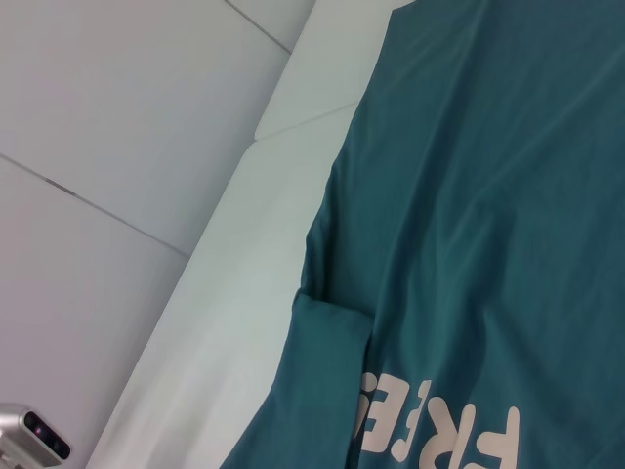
Prompt: How far back from pixel (297, 198) is pixel (17, 264) along the optical axis?
Response: 14.2 cm.

Prompt: Which has the larger distance to the camera, pixel (88, 427) or pixel (291, 414)?
Response: Pixel (88, 427).

Prompt: In this picture, how far from the camera is pixel (58, 314)?
Response: 87.0 cm.

Prompt: Not the pixel distance, the real one: how far is pixel (180, 391) from pixel (88, 427)?
Response: 26.7 cm.

Prompt: Give me the direct distance from pixel (58, 314) to pixel (498, 243).
Response: 69.7 cm.

